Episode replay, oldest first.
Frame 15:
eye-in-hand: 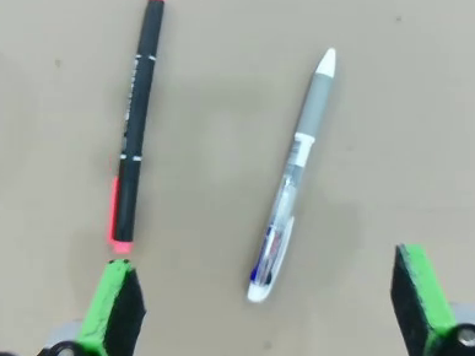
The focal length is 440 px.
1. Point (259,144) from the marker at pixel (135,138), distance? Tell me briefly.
6.5cm
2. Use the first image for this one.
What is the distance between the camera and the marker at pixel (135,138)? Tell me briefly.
Somewhere near 21.9cm.
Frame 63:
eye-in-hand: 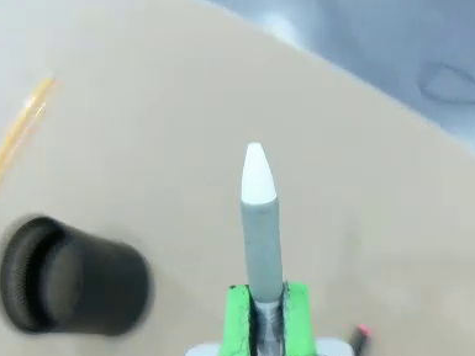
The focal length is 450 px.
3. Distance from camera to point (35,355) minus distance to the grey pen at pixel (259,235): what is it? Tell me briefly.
by 25.1cm
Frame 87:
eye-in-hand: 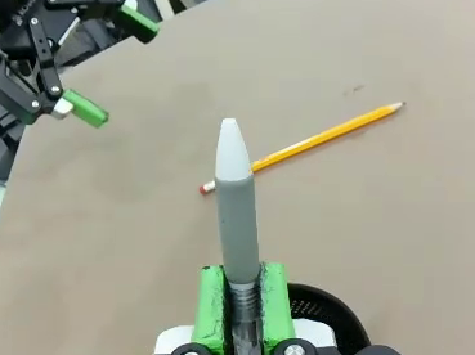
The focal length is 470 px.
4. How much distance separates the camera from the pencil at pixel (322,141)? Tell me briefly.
That's 36.4cm.
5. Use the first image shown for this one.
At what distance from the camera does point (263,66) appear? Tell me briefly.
Around 23.5cm.
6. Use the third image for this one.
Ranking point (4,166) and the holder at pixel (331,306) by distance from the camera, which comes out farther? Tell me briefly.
Point (4,166) is the more distant one.
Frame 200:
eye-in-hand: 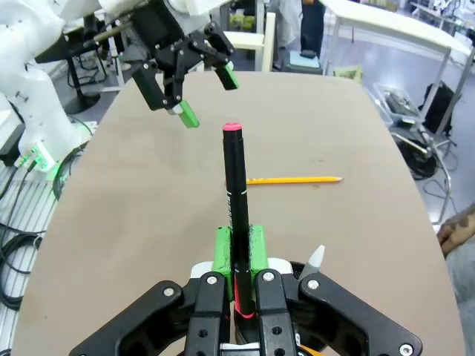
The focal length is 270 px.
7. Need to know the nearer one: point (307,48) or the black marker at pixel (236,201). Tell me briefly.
Pretty sure it's the black marker at pixel (236,201).
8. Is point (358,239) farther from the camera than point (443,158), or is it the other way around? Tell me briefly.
That's point (443,158).
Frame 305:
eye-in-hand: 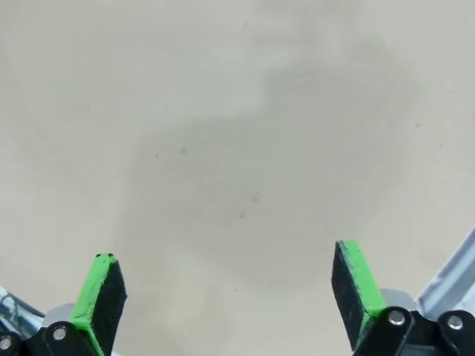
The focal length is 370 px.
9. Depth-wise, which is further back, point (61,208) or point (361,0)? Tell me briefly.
Probably point (61,208).
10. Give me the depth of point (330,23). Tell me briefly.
Roughly 28.9cm from the viewpoint.
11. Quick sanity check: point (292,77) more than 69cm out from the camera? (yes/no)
No
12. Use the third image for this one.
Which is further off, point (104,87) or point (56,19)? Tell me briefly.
The farther one is point (104,87).
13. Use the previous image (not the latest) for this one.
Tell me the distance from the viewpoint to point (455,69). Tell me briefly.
It's 292.7cm away.
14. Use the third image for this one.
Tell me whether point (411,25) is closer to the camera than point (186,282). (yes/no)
No
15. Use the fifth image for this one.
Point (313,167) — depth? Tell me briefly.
It's 33.4cm away.
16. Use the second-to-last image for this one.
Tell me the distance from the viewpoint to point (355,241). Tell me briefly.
The depth is 32.7cm.
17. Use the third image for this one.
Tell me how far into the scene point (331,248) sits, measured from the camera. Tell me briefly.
Somewhere near 30.4cm.
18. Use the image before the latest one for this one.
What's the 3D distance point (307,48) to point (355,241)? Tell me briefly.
Around 247.9cm.
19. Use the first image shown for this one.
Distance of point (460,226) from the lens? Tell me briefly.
Depth: 26.3cm.
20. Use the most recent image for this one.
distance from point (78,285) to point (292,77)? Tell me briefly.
Somewhere around 32.4cm.
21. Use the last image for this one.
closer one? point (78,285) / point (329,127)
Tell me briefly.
Looks like point (329,127).
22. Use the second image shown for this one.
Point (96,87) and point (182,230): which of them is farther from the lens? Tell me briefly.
Point (96,87) is further away.
